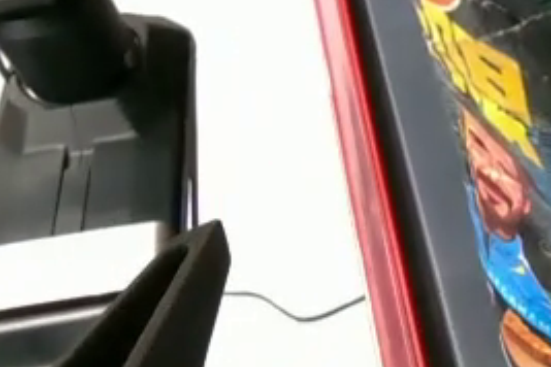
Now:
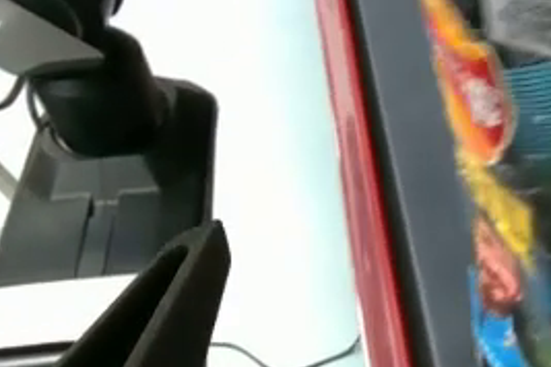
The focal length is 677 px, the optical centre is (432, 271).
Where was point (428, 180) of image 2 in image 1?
[419, 94]
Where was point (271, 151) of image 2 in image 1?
[274, 93]
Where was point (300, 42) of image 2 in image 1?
out of view
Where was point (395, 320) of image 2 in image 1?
[388, 257]
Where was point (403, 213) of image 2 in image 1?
[392, 134]
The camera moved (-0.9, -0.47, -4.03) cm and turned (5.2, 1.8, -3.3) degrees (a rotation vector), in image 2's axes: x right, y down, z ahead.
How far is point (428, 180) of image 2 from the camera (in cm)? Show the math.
In image 1: (419, 94)
Lens distortion: small
With the camera's turn undone = (419, 94) rotated by (-5.2, -1.8, 3.3) degrees = (406, 157)
Shift in y = 157 - 180 = -23 px
Pixels from centre = 157 - 271 = -114 px
Depth = (focal length · move down - pixels from centre · move ahead) / shift = (677 · (-0.47) - (-114) · (-4.03)) / (-23) = (-318.19 - 459.42) / (-23) = -777.61 / (-23) = 33.8 cm
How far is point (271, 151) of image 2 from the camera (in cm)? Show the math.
In image 1: (274, 93)
Lens distortion: small
With the camera's turn undone = (274, 93) rotated by (-5.2, -1.8, 3.3) degrees = (263, 147)
Shift in x = 263 - 271 = -8 px, too small to triangulate
Estimated depth ≈ 171.6 cm
